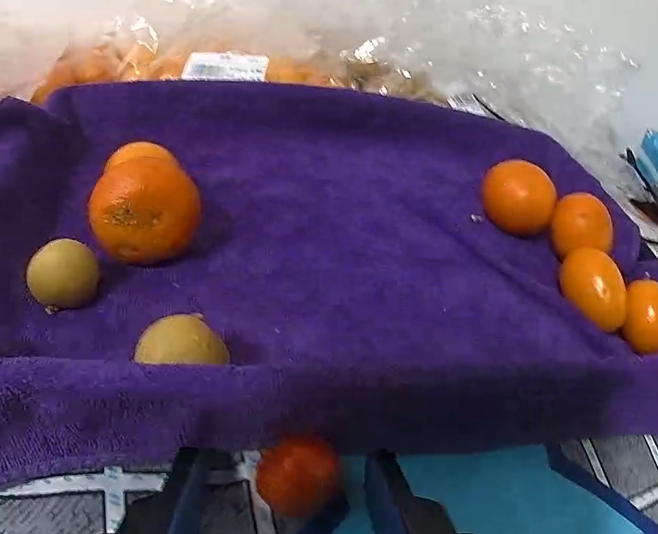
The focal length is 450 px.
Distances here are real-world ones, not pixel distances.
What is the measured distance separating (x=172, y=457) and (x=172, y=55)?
11.13 inches

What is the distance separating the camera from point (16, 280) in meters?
0.14

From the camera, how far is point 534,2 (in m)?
0.37

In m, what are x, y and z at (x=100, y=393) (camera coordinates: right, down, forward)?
(-0.051, 0.027, 0.089)

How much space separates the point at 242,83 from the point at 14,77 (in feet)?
0.48

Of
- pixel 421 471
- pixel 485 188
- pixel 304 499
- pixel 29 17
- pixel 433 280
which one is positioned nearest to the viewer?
pixel 304 499

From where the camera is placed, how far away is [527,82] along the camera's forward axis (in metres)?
0.35

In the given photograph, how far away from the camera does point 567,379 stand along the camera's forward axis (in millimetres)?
122

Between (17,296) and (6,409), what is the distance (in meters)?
0.07

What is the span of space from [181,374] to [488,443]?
3.88 inches

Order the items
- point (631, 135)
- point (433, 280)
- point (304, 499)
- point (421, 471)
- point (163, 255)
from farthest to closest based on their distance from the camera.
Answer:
point (631, 135), point (433, 280), point (163, 255), point (421, 471), point (304, 499)

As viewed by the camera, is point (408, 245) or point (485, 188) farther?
point (485, 188)

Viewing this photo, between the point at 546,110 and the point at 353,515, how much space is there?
386 millimetres

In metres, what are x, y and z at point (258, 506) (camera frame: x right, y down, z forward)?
(-0.019, 0.064, 0.110)

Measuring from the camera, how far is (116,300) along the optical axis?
14.7cm

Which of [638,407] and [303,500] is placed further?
[638,407]

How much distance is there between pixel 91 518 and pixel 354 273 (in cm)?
13.0

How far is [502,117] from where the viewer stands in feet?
1.03

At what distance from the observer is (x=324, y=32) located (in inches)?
12.81

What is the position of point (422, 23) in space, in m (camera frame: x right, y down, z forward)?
(0.080, -0.204, 0.333)

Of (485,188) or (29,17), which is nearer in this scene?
(485,188)

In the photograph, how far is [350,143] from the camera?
26.7cm

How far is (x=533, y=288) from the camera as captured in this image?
19.9 cm
